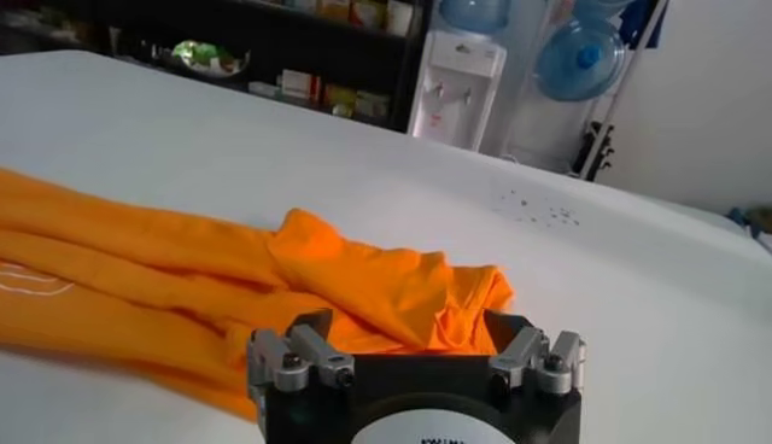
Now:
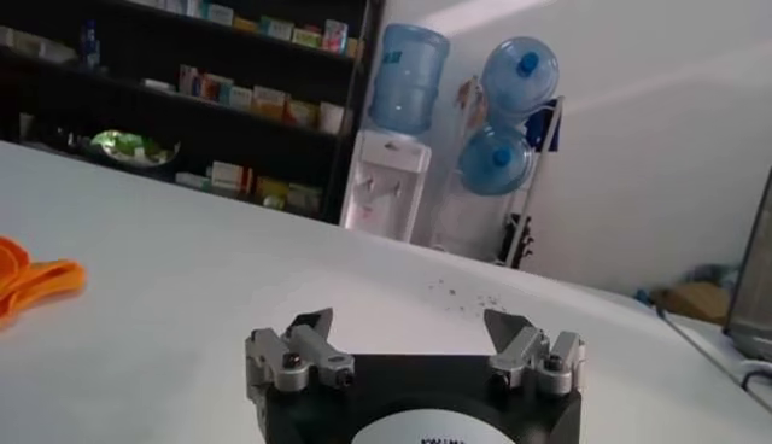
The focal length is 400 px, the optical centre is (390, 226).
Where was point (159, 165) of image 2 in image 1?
[233, 75]
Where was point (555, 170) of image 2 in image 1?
[650, 71]
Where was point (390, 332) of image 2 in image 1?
[461, 238]
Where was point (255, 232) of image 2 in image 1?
[333, 142]
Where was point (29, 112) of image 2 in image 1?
[117, 26]
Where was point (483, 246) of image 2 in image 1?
[557, 156]
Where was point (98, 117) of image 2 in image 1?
[176, 28]
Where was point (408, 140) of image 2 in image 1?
[481, 40]
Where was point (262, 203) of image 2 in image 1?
[331, 111]
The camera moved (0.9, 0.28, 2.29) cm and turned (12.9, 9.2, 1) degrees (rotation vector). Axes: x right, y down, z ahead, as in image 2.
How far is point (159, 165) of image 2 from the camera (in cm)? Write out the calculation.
Same point in image 1: (233, 75)
Lens distortion: small
With the camera's turn undone = (233, 75) rotated by (-12.9, -9.2, -1) degrees = (163, 167)
Disparity in x = 163 - 159 = 4 px, too small to triangulate
Estimated depth: about 183.4 cm
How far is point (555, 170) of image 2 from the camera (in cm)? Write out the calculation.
Same point in image 1: (650, 71)
Lens distortion: small
With the camera's turn undone = (650, 71) rotated by (-12.9, -9.2, -1) degrees = (554, 173)
Disparity in y = 173 - 170 = 3 px, too small to triangulate
Estimated depth: about 187.0 cm
